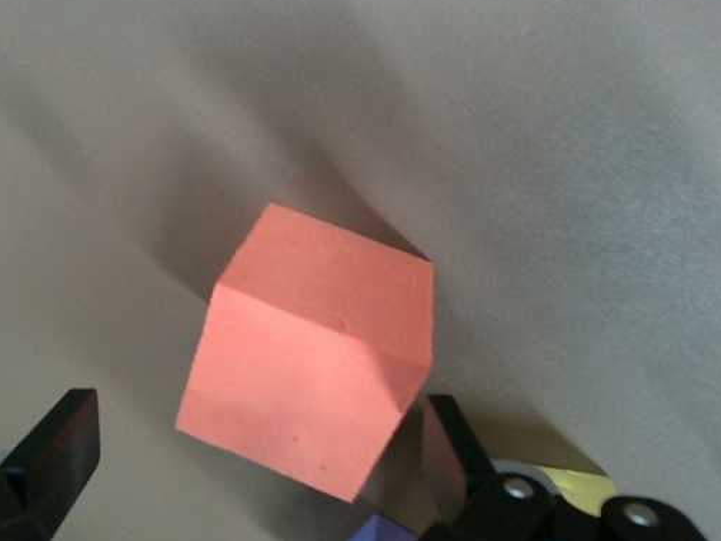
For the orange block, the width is 61 millimeters.
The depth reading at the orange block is 154 millimeters.
